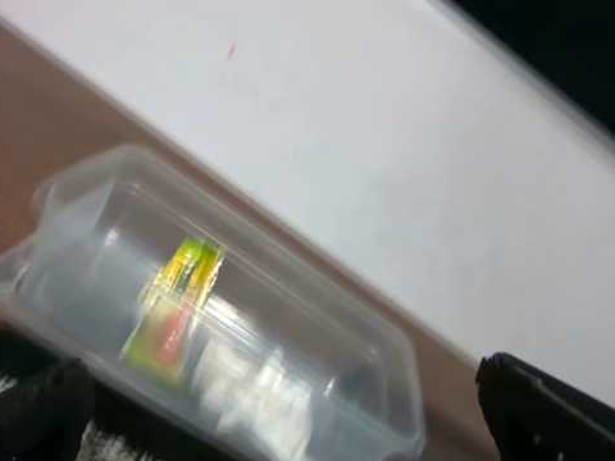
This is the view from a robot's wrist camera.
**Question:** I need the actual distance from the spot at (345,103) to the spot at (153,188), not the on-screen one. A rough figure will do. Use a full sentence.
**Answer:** The segment joining the spot at (345,103) and the spot at (153,188) has a length of 32 centimetres.

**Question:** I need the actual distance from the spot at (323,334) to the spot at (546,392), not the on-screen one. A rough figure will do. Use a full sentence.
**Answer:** The segment joining the spot at (323,334) and the spot at (546,392) has a length of 35 centimetres.

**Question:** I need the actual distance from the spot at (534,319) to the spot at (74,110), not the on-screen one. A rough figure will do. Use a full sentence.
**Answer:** The segment joining the spot at (534,319) and the spot at (74,110) has a length of 76 centimetres.

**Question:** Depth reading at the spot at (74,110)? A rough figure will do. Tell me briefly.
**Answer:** The depth of the spot at (74,110) is 53 centimetres.

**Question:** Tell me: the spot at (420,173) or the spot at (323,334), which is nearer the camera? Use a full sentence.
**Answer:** When the spot at (420,173) and the spot at (323,334) are compared by distance to the camera, the closer is the spot at (323,334).

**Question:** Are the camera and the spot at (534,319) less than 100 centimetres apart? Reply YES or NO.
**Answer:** YES

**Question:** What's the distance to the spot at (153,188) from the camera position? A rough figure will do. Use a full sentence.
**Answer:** In this image, the depth of the spot at (153,188) is roughly 37 centimetres.

